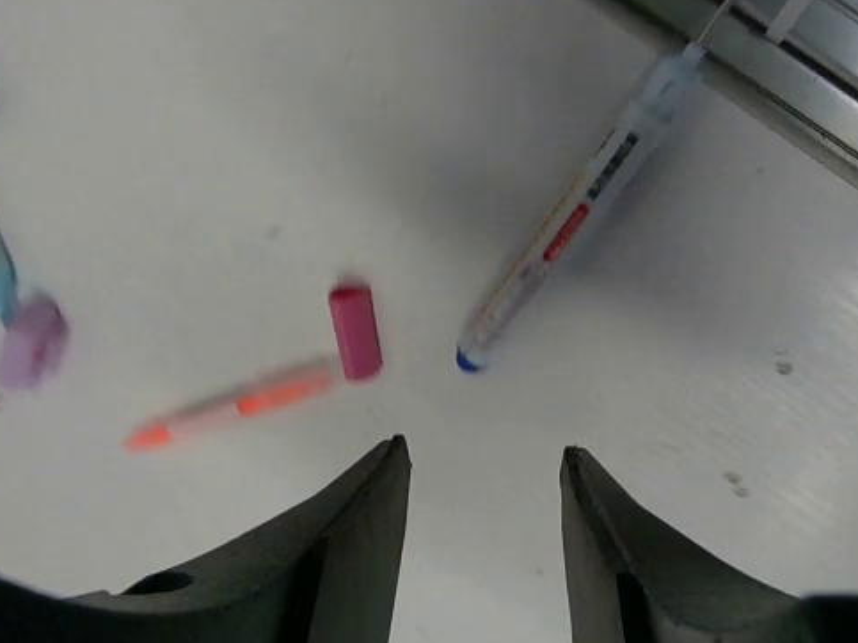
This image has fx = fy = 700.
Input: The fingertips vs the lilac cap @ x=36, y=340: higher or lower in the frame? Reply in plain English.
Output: In the frame, the fingertips appear lower than the lilac cap @ x=36, y=340.
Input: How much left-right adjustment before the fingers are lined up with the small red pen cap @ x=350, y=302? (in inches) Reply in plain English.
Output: Maybe 1.8 inches left.
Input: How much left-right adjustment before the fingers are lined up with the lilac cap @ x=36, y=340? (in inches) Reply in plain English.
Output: My estimate is 7.5 inches left.
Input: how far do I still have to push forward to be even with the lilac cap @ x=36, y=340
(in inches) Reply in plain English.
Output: The lilac cap @ x=36, y=340: 4.2 inches.
